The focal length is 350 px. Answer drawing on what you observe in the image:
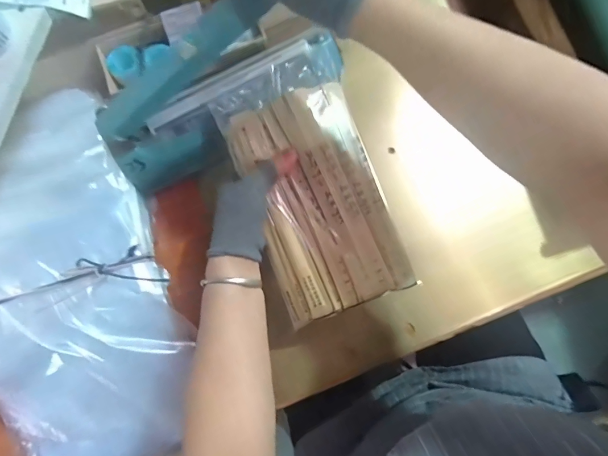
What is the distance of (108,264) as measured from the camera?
40.4 centimetres

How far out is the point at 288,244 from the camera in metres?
0.372

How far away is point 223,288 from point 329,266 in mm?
112

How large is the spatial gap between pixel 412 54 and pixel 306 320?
0.884 ft

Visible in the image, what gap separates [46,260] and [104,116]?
0.182 metres

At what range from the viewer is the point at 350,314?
0.453 m

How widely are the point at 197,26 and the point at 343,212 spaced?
0.733 ft

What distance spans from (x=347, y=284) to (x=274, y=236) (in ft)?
0.305

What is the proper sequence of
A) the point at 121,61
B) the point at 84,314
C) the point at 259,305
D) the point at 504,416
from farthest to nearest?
the point at 121,61 → the point at 84,314 → the point at 259,305 → the point at 504,416

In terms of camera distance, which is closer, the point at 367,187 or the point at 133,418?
the point at 367,187

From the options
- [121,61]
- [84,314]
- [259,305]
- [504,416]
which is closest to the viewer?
[504,416]

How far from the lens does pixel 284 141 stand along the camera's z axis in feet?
1.217

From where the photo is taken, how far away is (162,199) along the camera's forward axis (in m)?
0.460

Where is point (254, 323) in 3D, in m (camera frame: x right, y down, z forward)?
(-0.048, 0.093, 0.339)

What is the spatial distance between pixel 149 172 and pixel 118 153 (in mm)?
39

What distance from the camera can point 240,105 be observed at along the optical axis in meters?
0.396

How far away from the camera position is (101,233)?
0.419 metres

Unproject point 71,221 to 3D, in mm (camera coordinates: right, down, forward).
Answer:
(-279, -8, 418)

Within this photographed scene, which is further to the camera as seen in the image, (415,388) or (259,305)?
(415,388)

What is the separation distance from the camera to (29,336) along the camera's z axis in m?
0.381

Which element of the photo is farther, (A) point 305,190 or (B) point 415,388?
(B) point 415,388

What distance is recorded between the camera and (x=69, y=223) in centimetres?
41.8

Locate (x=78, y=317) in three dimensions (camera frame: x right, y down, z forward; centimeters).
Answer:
(-25.4, 10.1, 39.2)
